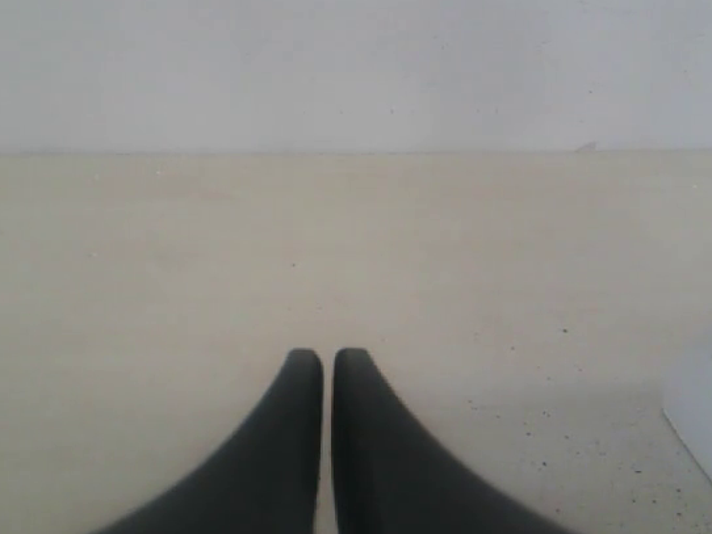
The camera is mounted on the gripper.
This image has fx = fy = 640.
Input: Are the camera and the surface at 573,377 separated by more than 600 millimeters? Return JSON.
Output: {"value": false}
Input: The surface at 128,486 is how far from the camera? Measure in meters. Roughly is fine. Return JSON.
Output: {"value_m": 0.33}
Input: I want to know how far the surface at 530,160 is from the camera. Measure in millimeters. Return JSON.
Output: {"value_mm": 699}
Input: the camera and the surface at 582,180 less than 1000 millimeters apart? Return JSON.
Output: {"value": true}
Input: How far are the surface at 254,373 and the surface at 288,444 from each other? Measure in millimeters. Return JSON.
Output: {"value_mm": 330}
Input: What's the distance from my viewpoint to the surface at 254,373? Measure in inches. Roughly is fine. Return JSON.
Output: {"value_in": 16}
